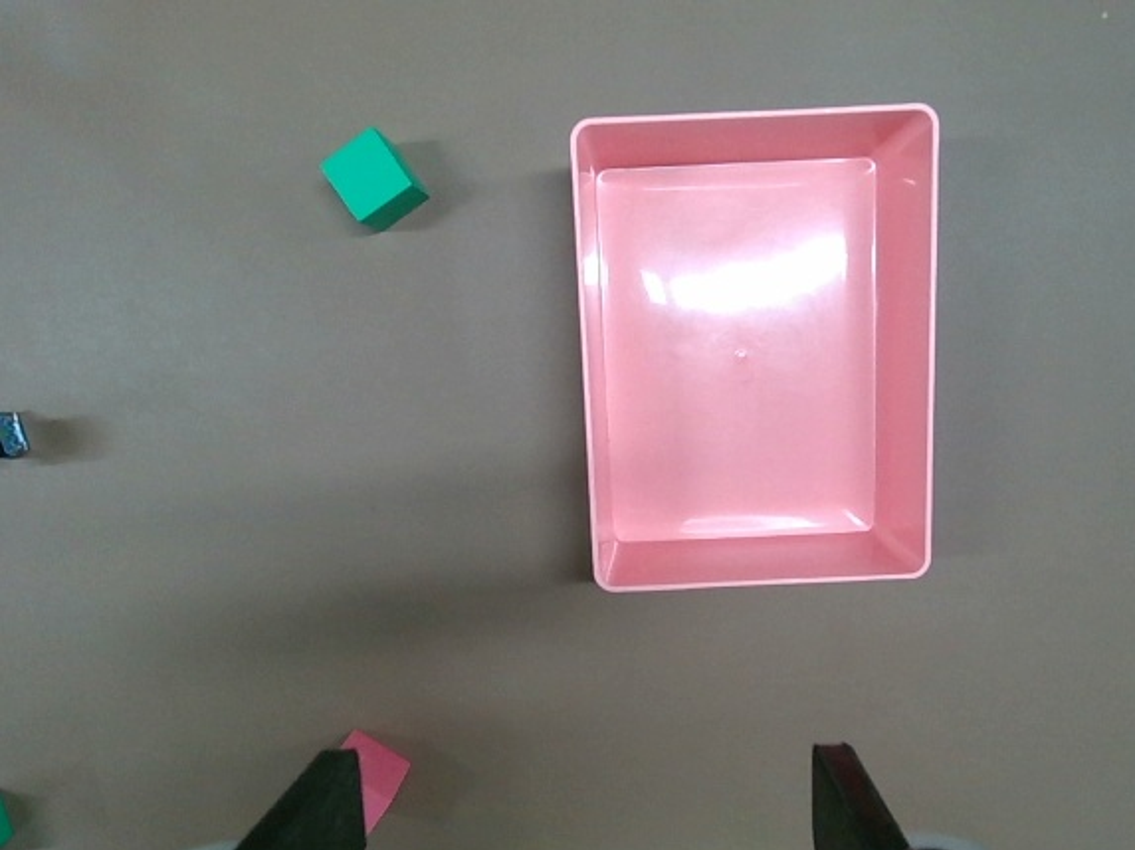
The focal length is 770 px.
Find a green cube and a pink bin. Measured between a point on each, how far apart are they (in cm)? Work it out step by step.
Green cube: at (367, 173), depth: about 55.0 cm
Pink bin: at (759, 246), depth: about 59.7 cm
Offset in the image plane: about 29.3 cm
Depth offset = 59.7 - 55.0 = 4.7 cm
Total distance = sqrt(offset in the image plane^2 + depth offset^2) = sqrt(29.3^2 + 4.7^2) = 29.7 cm
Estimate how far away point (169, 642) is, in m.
0.659
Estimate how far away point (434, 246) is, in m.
0.601
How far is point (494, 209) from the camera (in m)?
0.595
